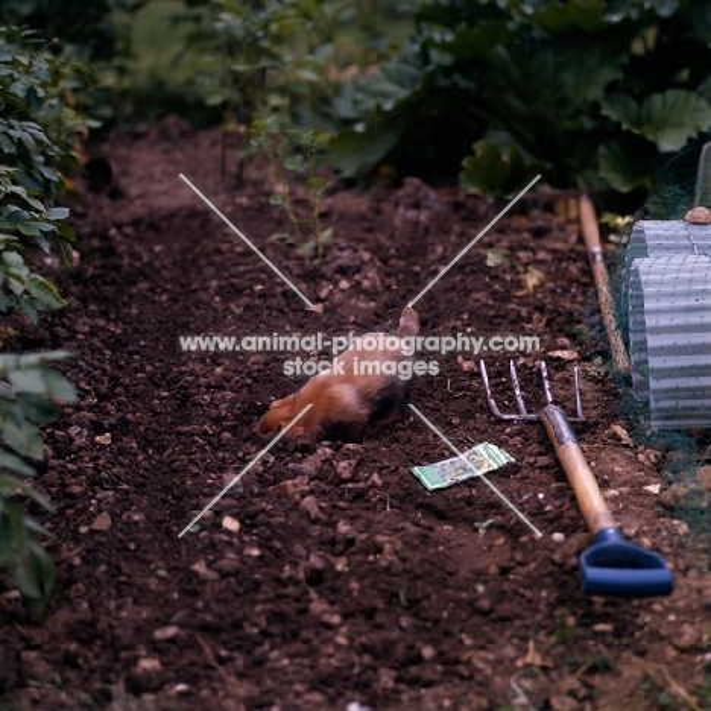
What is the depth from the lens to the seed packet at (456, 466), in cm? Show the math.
Edges: (419, 481), (504, 450)
True span parallel to the image plane ≈ 27.5 cm
Span in pixels = √((504 - 419)² + (481 - 450)²) = 90 px
Focal length ≈ 1040 px
Distance = focal length · true span / span in pixels = 1040 · 27.5 / 90 = 317.8 cm
